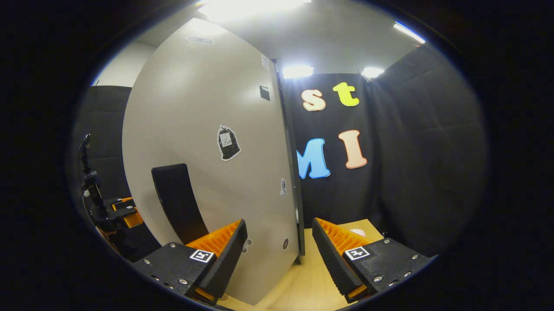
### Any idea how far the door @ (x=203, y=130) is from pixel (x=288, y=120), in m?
~0.256 metres

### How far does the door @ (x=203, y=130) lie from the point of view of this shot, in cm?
~15.8 centimetres

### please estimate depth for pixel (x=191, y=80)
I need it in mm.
~132 millimetres

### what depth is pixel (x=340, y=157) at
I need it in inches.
~34.4 inches

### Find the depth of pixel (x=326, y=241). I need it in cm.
~9.3 centimetres

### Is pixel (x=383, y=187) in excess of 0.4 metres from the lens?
yes

